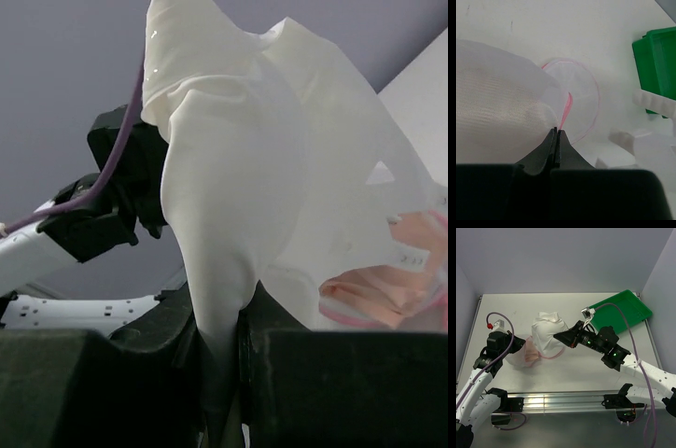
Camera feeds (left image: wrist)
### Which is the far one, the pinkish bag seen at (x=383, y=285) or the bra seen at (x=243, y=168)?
the pinkish bag

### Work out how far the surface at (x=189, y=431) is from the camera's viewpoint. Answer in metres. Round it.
0.07 m

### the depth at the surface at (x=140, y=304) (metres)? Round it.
0.51 m

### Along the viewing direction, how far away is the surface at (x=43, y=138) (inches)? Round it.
25 in

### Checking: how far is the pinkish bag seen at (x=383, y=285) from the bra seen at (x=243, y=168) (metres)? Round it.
0.35 m

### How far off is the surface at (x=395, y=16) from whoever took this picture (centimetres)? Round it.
69 cm

